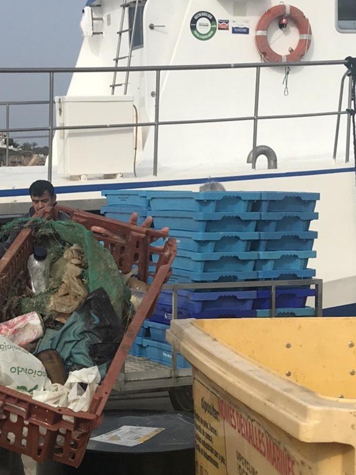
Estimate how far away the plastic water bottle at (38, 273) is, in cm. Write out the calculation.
Edge pixels: (38, 246), (38, 294)
Actual size ≈ 17.1 cm
Size in pixels = 294 − 246 = 48 px
Focal length ≈ 790 px
Depth = focal length × actual size ÷ size in pixels = 790 × 17.1 ÷ 48 = 281.4 cm
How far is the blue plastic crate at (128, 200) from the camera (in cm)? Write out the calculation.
Edge pixels: (101, 194), (147, 194)
Actual size ≈ 34.6 cm
Size in pixels = 147 − 101 = 46 px
Depth = focal length × actual size ÷ size in pixels = 790 × 34.6 ÷ 46 = 594.2 cm
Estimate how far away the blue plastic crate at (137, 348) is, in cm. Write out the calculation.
Edge pixels: (138, 336), (138, 357)
Actual size ≈ 14.2 cm
Size in pixels = 357 − 336 = 21 px
Depth = focal length × actual size ÷ size in pixels = 790 × 14.2 ÷ 21 = 534.2 cm
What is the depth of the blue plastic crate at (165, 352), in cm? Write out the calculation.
Edge pixels: (143, 350), (190, 364)
Actual size ≈ 32.7 cm
Size in pixels = √((190 − 143)² + (364 − 350)²) = 49 px
Depth = focal length × actual size ÷ size in pixels = 790 × 32.7 ÷ 49 = 527.2 cm
